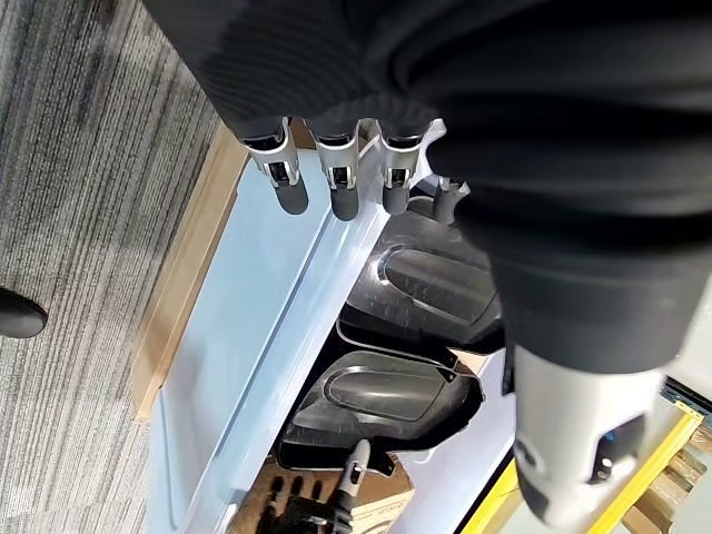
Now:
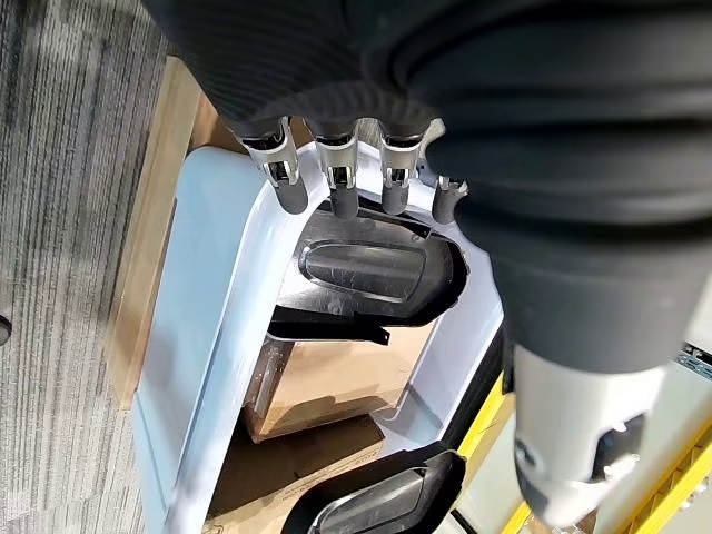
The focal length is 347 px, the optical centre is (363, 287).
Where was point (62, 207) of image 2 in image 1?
[116, 208]
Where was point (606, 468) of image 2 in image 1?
on the gripper
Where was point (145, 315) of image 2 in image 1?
[176, 324]
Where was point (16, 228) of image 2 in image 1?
[68, 223]
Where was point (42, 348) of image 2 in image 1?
[72, 344]
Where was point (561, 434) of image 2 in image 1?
on the gripper
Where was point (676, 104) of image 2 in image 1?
on the gripper
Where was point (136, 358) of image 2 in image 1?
[161, 367]
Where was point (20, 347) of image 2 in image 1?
[51, 341]
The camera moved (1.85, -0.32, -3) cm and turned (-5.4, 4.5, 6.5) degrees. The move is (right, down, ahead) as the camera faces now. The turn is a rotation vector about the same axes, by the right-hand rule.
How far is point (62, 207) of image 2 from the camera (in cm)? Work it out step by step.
In image 1: (116, 208)
Lens distortion: small
Corrected for the turn = (116, 208) rotated by (5.4, -4.5, -6.5) degrees = (56, 199)
Disparity in y = 199 - 207 = -8 px, too small to triangulate
Depth: about 50.8 cm
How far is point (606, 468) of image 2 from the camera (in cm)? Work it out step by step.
In image 1: it moves with the camera, so can't triangulate
Depth: about 7.0 cm
